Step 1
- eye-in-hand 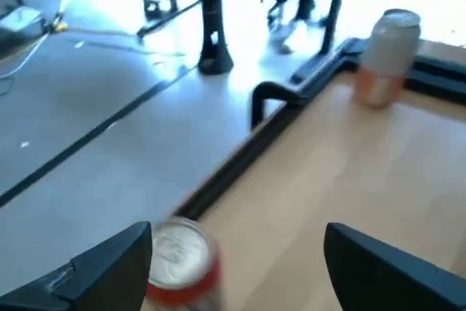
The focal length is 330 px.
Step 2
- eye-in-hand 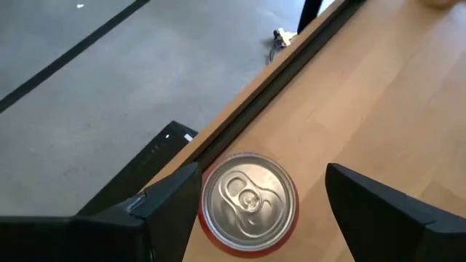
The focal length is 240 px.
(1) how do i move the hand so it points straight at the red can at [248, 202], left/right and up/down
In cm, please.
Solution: left: 0.3 centimeters, down: 2.4 centimeters
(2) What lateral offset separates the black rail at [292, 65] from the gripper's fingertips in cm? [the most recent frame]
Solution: right: 5.9 centimeters
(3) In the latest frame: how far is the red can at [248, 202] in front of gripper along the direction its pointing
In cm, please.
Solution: 1.2 centimeters
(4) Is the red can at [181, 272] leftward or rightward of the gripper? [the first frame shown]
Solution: left
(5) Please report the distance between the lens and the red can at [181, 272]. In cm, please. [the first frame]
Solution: 20.8 centimeters
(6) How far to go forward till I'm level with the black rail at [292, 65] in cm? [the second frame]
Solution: 20.2 centimeters
